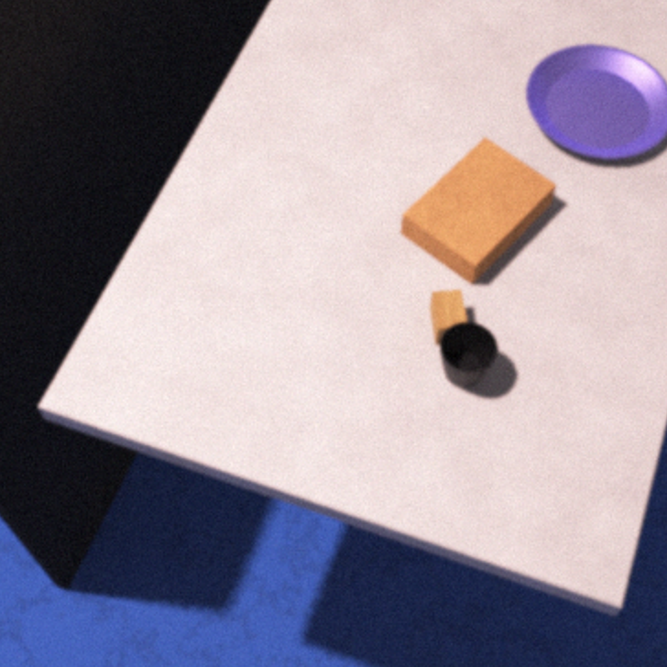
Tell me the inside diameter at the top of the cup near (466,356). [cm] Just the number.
5.5
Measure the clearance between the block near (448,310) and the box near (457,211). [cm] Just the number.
3.1
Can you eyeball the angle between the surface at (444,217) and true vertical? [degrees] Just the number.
90
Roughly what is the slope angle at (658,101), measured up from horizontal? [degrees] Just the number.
30
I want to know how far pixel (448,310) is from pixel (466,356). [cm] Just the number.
5.1
